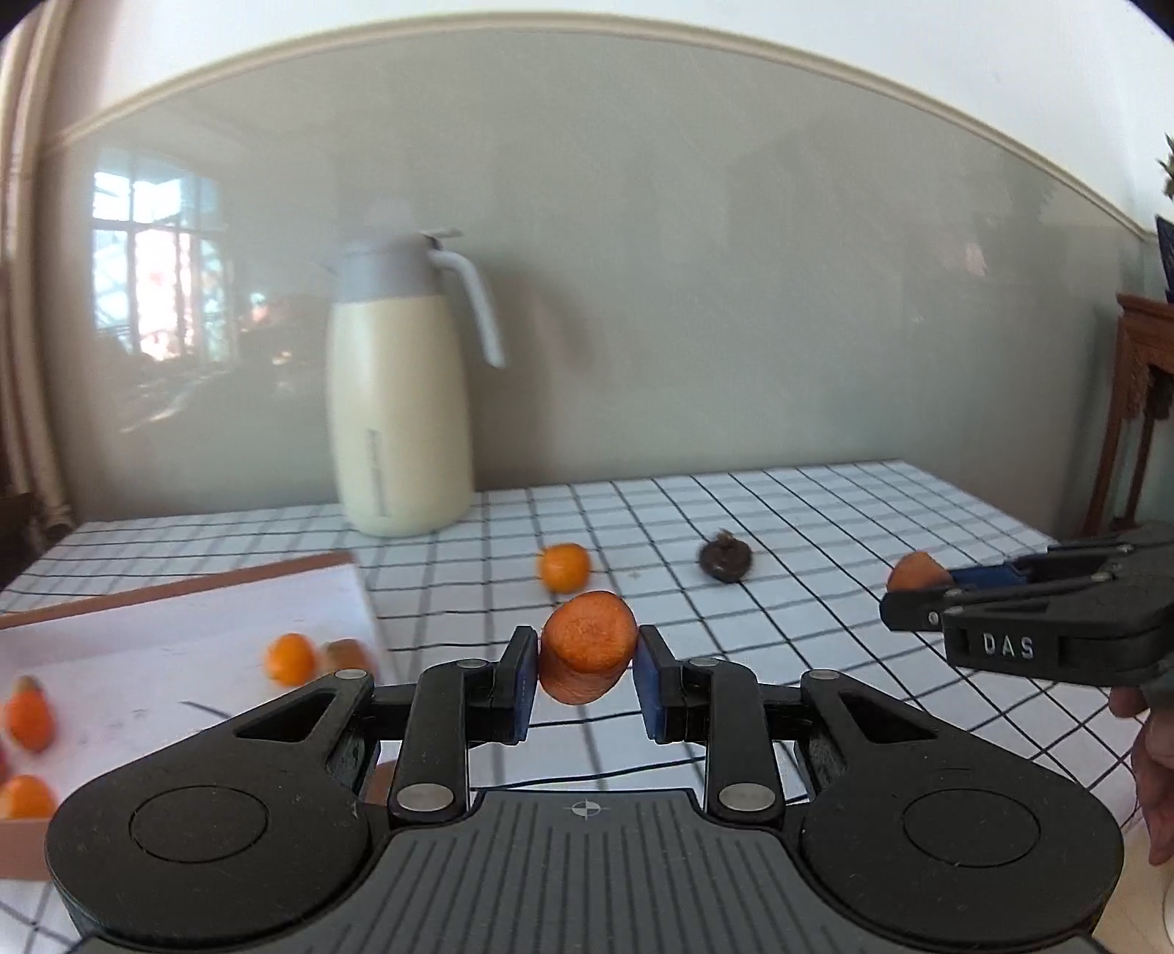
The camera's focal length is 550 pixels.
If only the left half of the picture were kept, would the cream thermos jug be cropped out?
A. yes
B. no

B.

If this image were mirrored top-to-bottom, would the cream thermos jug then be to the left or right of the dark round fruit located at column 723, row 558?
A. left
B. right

A.

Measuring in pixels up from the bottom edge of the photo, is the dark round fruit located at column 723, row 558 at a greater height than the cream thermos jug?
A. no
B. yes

A.

